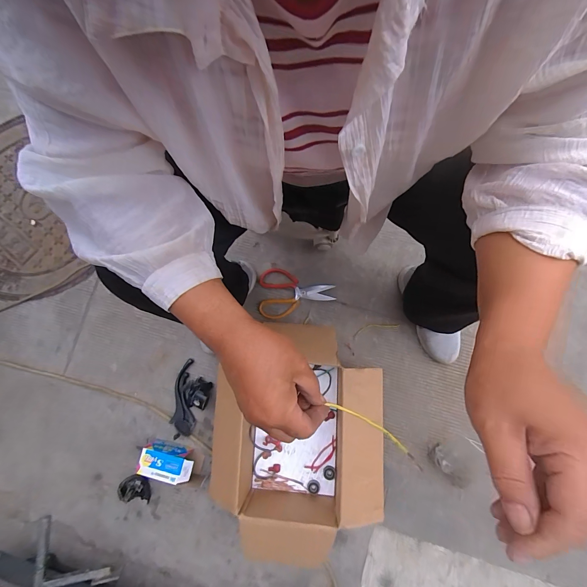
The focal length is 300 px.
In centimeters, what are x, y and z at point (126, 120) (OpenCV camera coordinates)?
(-12.6, -13.0, 22.3)

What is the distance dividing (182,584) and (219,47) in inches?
39.90

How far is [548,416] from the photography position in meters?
0.186

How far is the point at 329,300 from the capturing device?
785 millimetres

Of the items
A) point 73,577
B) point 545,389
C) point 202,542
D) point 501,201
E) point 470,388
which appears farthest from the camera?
point 202,542

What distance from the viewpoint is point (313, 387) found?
0.951ft

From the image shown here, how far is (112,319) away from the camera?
2.653ft

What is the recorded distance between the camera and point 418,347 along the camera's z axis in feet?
2.492

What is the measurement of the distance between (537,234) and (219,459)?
68.9 centimetres

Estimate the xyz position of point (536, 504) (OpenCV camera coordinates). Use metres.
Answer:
(0.148, 0.128, 0.180)

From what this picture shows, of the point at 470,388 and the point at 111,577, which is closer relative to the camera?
the point at 470,388

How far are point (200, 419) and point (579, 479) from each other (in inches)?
29.40

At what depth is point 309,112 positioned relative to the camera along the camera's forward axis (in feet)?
0.856

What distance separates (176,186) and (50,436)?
871 millimetres

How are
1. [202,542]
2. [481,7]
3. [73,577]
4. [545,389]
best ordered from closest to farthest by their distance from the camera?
1. [481,7]
2. [545,389]
3. [73,577]
4. [202,542]

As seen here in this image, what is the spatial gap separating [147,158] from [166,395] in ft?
2.126

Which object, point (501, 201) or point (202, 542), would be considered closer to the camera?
point (501, 201)

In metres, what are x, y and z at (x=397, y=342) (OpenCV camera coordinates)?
(0.266, 0.127, 0.762)

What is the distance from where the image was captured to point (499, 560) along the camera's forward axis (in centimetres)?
66.8

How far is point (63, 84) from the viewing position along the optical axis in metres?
0.190

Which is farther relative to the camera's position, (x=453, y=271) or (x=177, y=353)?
(x=177, y=353)

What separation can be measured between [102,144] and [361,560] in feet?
3.037

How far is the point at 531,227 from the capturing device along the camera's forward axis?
243 mm
